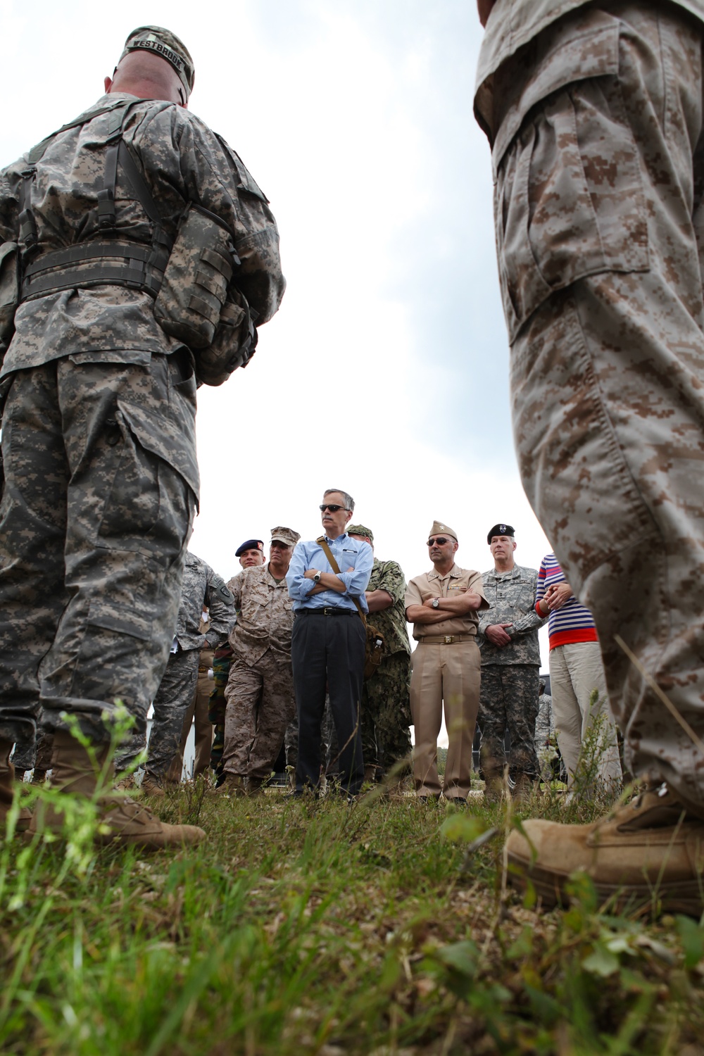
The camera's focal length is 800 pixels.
1. From where the camera sits, does the black dress trousers located at column 340, row 679 lie nearer than the surface at column 122, row 361?
No.
2. How far away from the viewer does the surface at column 640, row 96 sit?
Roughly 1.82 m from the viewpoint.
3. Could you tell me how far apart the surface at column 122, row 361 and the black dress trousers located at column 340, row 679 really are?
About 2.50 m.
4. Work out how far the surface at column 181, row 145 is from the camera's viewpoint.
It's roughly 2.45 m from the lens.
5. Could you check if the surface at column 641, row 319 is closer to the camera than 3 m?
Yes.
6. Judging from the image, how far is the surface at column 181, row 145 from the surface at column 641, row 319?
roughly 1.53 m
